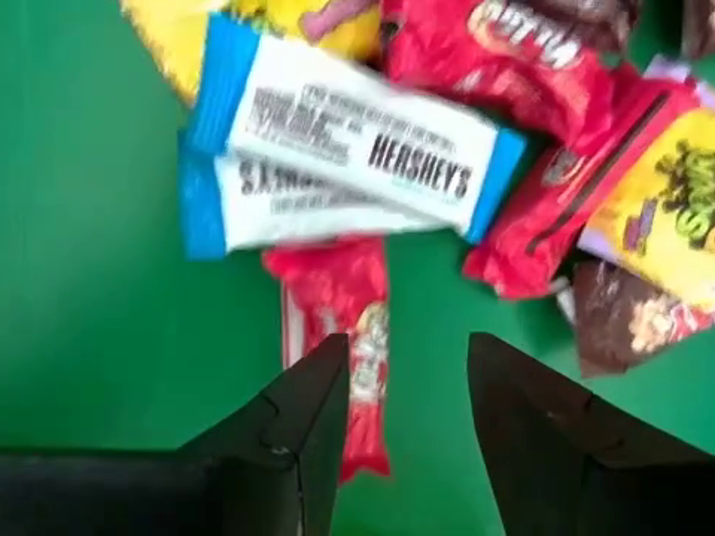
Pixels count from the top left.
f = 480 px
Q1. the depth at the spot at pixel 143,346?
A1. 13.6 cm

Q2. Depth reading at the spot at pixel 93,221?
A2. 12.9 cm

Q3. Next, the distance between the spot at pixel 143,346 and the spot at pixel 137,85.
A3. 7.2 cm

